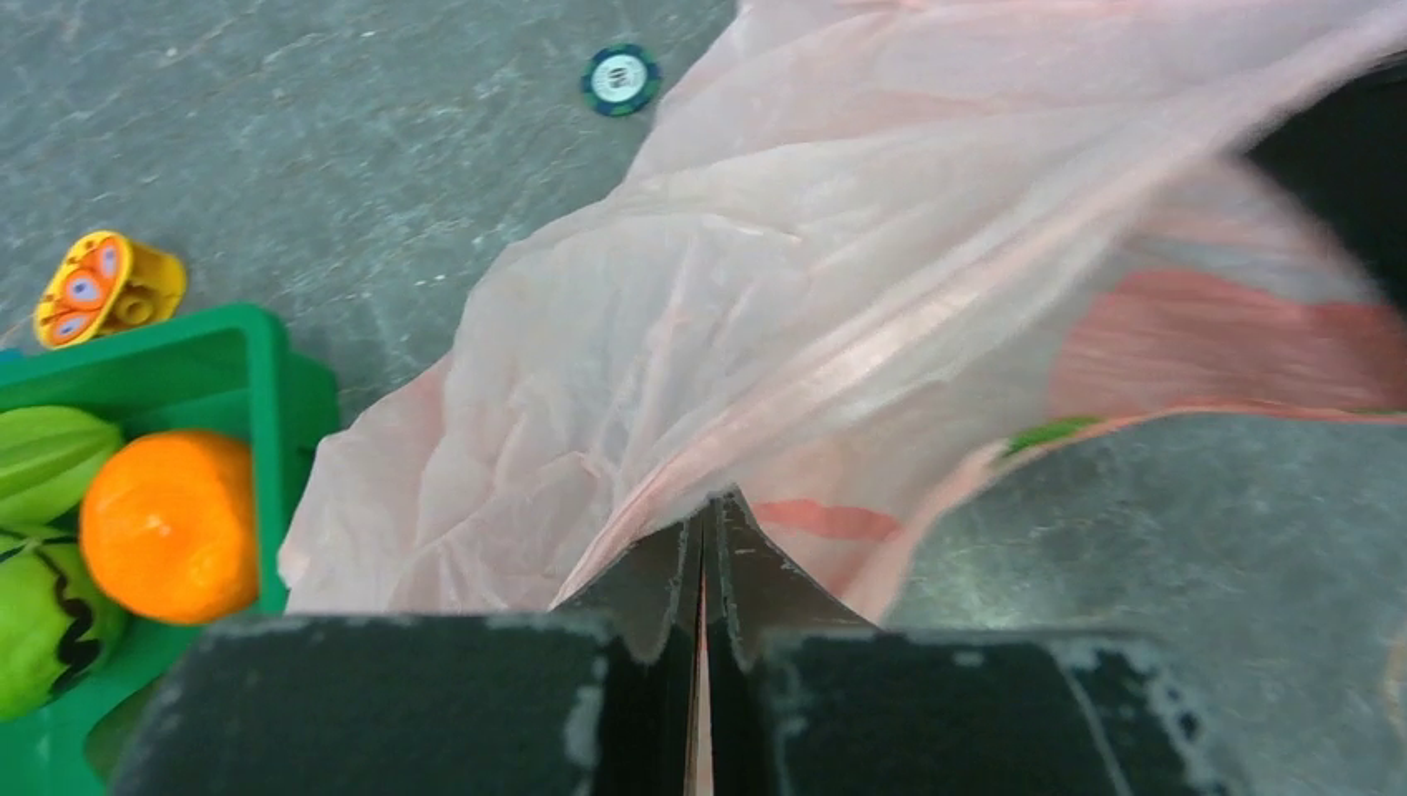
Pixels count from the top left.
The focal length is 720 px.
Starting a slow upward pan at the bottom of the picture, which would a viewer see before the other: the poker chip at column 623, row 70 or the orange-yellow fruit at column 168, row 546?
the orange-yellow fruit
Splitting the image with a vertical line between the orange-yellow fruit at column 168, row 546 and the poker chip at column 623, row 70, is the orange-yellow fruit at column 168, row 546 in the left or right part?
left
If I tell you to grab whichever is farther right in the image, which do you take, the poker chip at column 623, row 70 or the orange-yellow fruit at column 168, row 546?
the poker chip
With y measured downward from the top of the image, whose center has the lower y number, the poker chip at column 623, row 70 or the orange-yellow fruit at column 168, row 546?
the poker chip
